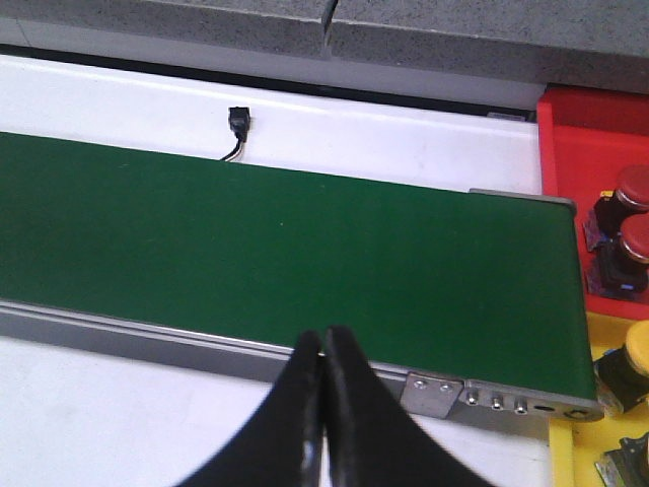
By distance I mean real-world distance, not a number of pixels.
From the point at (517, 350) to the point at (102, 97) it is 493 millimetres.
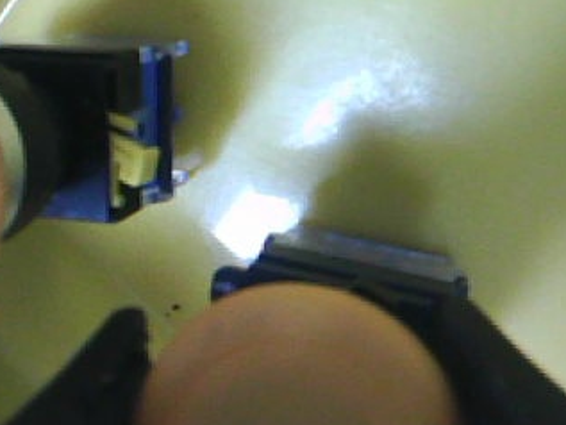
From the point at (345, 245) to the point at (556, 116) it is 46 millimetres.
